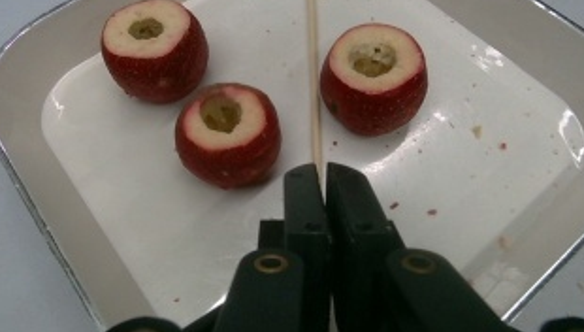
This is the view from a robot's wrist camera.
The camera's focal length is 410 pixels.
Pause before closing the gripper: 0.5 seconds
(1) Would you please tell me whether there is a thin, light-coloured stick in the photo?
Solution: Yes, there is.
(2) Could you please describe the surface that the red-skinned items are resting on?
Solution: They are resting on a shiny white tray with raised sides and a dark rim.
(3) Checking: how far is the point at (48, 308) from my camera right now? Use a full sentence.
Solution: The point at (48, 308) lies at roughly 4.2 inches from the camera.
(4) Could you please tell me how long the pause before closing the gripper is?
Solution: The pause before closing the gripper is 0.5 seconds.
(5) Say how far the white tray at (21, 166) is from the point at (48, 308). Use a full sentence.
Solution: The vector from the white tray at (21, 166) to the point at (48, 308) has a length of 1.5 inches.
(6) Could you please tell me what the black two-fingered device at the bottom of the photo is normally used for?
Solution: It is a gripper, normally used for grasping and moving objects.
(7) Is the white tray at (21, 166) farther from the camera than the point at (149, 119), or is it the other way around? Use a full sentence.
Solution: Between the white tray at (21, 166) and the point at (149, 119), the one lying at greater depth is the point at (149, 119).
